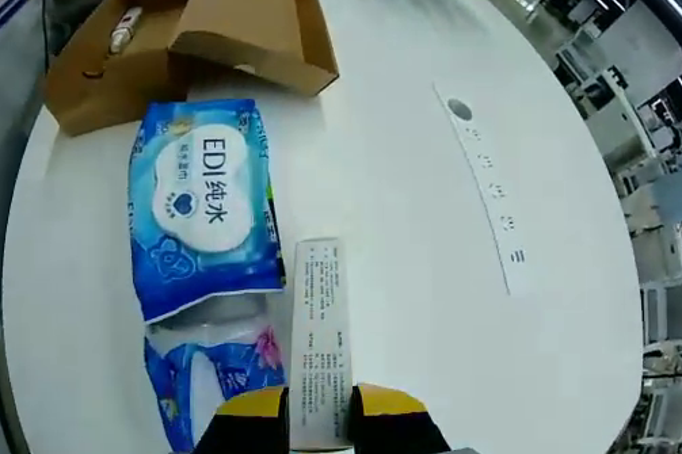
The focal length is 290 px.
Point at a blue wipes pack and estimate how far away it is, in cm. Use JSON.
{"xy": [204, 233], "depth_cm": 18.3}
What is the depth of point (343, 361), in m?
0.117
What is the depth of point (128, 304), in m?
0.198
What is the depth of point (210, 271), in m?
0.178
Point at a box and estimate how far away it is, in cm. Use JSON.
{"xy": [322, 378], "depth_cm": 11.3}
